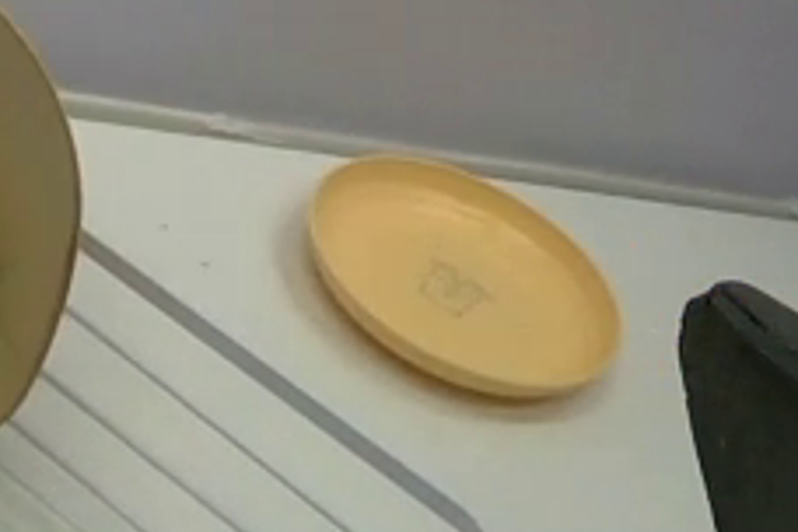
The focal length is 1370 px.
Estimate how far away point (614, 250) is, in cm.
93.5
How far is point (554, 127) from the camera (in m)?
0.993
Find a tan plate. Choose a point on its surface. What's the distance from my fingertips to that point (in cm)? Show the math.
Where the fingertips would meet: pixel (306, 305), depth ≈ 14.9 cm
Tan plate: pixel (446, 267), depth ≈ 82.7 cm
Forward = object depth - fingertip depth = 82.7 - 14.9 = 67.8 cm
Right of the fingertips ≈ 5.8 cm
Down from the fingertips ≈ 5.1 cm
Total distance = sqrt(forward^2 + right^2 + down^2) = sqrt(67.8^2 + 5.8^2 + 5.1^2) = 68.2 cm
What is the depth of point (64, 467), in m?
0.586
